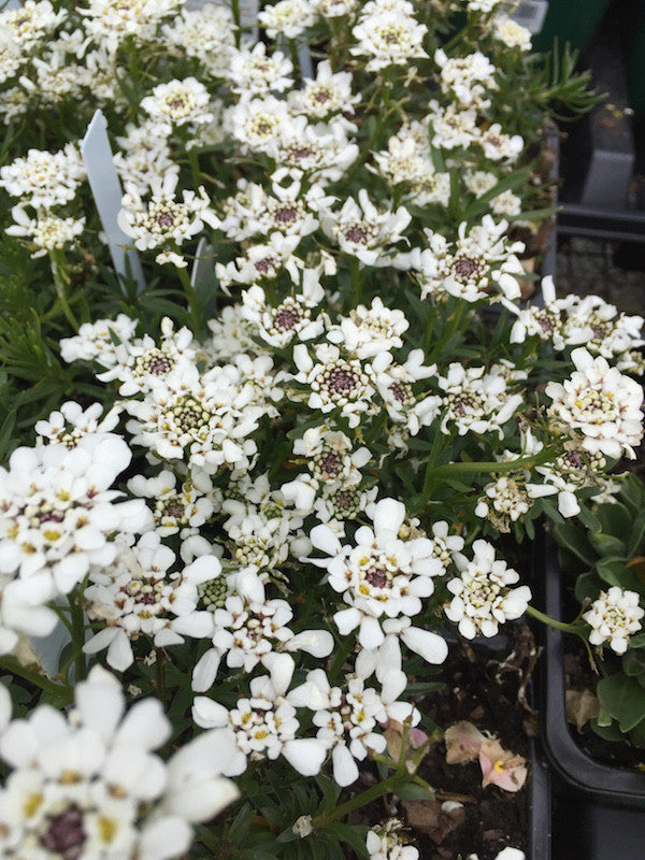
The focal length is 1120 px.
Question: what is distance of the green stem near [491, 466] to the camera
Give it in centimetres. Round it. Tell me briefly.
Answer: 35cm.

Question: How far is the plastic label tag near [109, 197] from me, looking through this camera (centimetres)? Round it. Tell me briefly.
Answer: That's 42cm.

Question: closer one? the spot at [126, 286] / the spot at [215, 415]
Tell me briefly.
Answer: The spot at [215, 415], it seems.

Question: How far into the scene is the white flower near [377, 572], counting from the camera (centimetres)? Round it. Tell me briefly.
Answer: 34cm from the camera.

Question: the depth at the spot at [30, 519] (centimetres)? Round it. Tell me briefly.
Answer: 29cm.

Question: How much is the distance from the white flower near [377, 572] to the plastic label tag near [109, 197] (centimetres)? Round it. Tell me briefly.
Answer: 18cm

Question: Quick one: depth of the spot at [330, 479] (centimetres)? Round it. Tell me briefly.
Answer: Depth: 37cm.

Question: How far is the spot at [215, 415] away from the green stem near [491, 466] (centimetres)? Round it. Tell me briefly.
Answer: 9cm or so.

